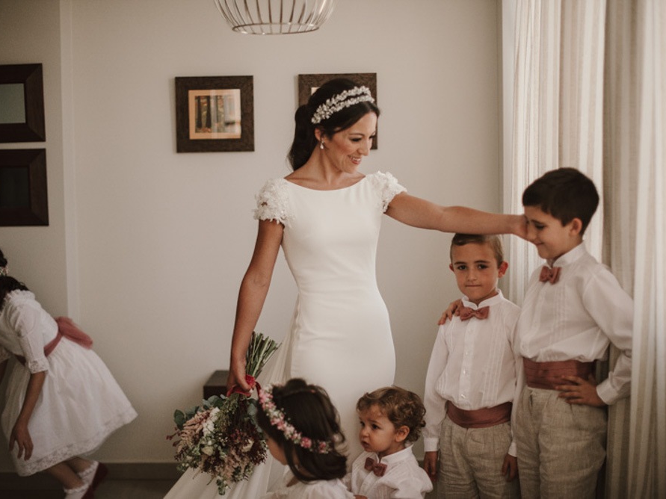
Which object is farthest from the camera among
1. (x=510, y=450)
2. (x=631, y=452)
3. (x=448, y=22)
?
(x=448, y=22)

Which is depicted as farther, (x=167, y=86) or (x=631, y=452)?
(x=167, y=86)

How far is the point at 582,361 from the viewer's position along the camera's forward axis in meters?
2.09

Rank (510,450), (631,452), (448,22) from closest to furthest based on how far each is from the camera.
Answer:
(631,452)
(510,450)
(448,22)

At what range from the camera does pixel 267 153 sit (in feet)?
13.0

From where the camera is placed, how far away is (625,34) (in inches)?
78.9

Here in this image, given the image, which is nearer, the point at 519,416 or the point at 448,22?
the point at 519,416

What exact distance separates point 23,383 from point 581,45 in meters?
3.09

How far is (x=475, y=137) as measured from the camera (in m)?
3.91

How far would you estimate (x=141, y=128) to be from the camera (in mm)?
4000

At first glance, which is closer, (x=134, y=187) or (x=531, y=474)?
(x=531, y=474)

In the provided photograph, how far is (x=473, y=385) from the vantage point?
239 centimetres

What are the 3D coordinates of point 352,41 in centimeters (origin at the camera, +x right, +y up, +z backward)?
(11, 113, -389)

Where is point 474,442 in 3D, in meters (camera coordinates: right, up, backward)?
(0.47, -0.64, -2.37)

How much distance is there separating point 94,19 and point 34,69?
0.43 m

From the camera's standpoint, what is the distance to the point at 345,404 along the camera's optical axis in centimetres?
241

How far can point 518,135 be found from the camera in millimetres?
3118

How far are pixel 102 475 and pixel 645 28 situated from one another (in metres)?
3.44

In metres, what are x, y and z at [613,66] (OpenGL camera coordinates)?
(0.82, 0.54, -2.09)

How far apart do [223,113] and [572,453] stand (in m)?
2.62

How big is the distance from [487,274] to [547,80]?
0.77 m

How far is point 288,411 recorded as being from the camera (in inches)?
79.1

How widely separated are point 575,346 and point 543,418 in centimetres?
24
